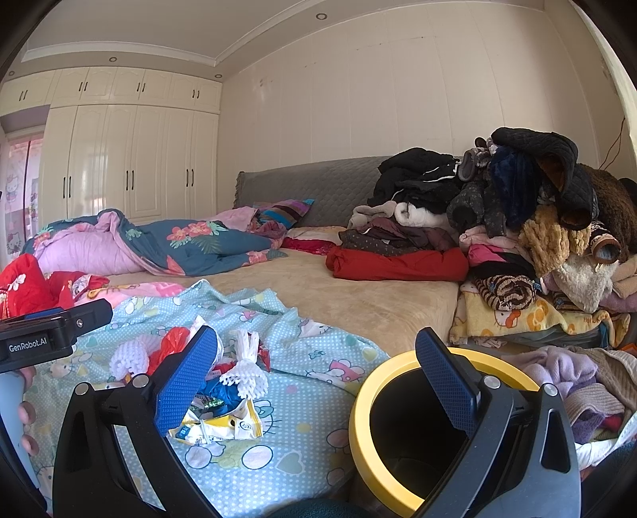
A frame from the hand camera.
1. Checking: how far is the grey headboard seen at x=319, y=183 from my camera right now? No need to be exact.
approximately 1.8 meters
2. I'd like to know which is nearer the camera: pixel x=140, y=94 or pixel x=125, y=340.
pixel x=125, y=340
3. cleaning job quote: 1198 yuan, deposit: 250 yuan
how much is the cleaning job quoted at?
1198 yuan
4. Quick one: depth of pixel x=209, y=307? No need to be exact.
approximately 0.5 meters
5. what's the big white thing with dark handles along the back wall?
a built-in wardrobe
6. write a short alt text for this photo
A gripper's view of a messy bedroom with a big pile of clothes on the bed and rubbish heaped on a blue patterned sheet.
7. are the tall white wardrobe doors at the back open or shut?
shut
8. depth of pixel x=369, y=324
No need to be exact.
approximately 0.5 meters
